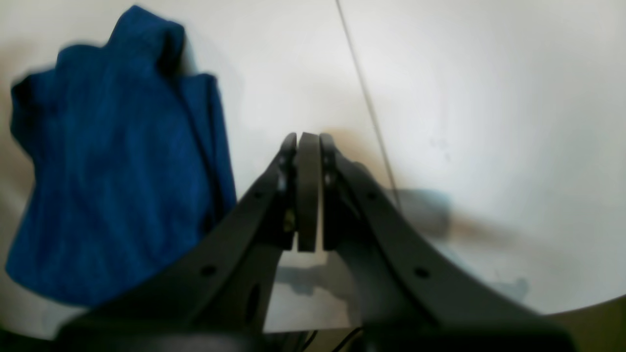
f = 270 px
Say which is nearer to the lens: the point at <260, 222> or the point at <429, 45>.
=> The point at <260, 222>.
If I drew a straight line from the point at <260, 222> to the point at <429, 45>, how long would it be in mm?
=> 150 mm.
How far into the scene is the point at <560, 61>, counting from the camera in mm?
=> 144 mm.
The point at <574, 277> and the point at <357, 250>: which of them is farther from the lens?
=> The point at <574, 277>.
